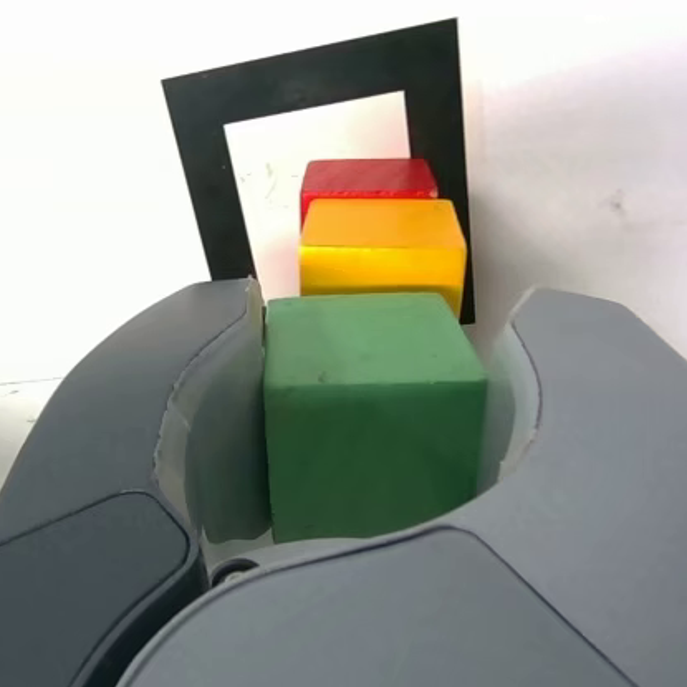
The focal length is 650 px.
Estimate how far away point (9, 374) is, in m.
0.288
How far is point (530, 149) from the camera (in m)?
0.213
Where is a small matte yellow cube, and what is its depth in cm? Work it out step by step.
Pixel: (381, 244)
Endpoints: (301, 238), (465, 259)
Span in the image = √((465 - 301)² + (259 - 238)²) = 165 px
True span ≈ 4.0 cm
Distance from the camera = focal length × true span / span in the image = 650 × 4.0 / 165 = 15.8 cm
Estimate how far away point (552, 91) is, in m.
0.204
